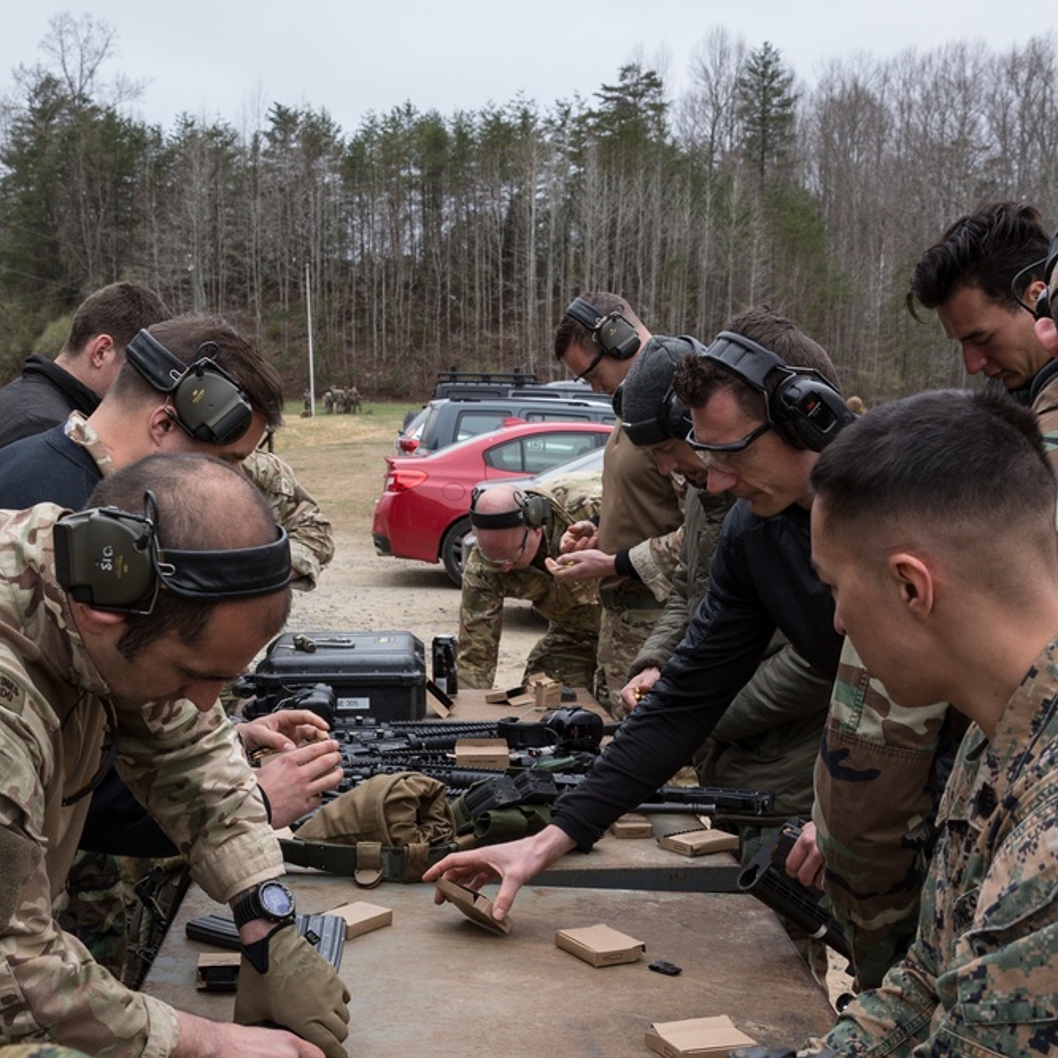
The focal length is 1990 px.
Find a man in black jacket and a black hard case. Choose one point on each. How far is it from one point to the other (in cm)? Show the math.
Man in black jacket: pixel (739, 599), depth ≈ 245.8 cm
Black hard case: pixel (350, 674), depth ≈ 368.3 cm
Offset in the image plane ≈ 59.1 cm
Depth offset = 368.3 - 245.8 = 122.5 cm
Distance = √(offset in the image plane² + depth offset²) = √(59.1² + 122.5²) = 136.0 cm
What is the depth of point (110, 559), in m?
1.597
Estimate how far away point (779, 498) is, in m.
2.320
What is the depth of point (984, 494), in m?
1.408
